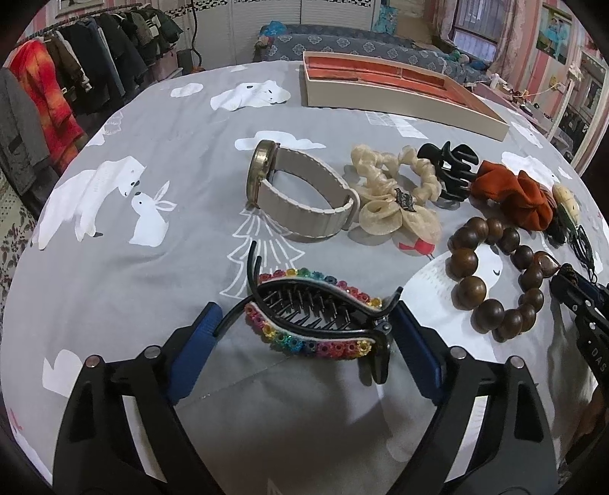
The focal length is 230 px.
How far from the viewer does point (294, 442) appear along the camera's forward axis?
3.10 inches

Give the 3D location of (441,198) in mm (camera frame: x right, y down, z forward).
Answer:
(113, -36, 168)

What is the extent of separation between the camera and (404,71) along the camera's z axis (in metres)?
0.380

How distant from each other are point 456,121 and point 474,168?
0.354 feet

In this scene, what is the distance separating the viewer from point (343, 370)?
100 millimetres

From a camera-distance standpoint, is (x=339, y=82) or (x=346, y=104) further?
(x=346, y=104)

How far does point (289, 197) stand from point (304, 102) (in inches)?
6.78

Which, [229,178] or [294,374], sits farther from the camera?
[229,178]

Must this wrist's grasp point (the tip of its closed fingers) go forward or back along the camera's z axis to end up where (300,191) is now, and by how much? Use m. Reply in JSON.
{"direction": "forward", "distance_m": 0.037}

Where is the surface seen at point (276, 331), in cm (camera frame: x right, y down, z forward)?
(-1.2, 4.0, 10.1)

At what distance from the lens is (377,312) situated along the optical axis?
9.9 centimetres

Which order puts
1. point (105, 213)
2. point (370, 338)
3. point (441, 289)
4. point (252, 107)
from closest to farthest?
point (370, 338)
point (441, 289)
point (105, 213)
point (252, 107)

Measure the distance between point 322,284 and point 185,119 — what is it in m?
0.265

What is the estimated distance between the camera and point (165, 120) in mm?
237

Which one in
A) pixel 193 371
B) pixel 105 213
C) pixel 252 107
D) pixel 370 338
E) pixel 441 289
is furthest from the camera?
pixel 252 107

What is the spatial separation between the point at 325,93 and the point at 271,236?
0.202 metres

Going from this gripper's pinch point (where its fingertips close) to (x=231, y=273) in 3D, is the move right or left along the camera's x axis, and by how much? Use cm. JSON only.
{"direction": "left", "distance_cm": 4.0}

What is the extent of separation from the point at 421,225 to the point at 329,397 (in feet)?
0.359

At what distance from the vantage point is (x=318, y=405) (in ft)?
0.296

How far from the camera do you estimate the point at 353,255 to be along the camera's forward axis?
136 millimetres

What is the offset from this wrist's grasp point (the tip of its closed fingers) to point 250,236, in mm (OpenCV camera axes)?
(-33, -38, 12)

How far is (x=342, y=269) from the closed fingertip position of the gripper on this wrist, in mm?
29

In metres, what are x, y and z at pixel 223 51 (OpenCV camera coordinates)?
(-1.135, -2.686, 2.339)

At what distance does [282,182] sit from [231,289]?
89mm

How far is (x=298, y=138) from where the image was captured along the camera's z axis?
8.18 inches

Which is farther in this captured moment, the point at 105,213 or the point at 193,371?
the point at 105,213

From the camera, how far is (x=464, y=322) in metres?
0.111
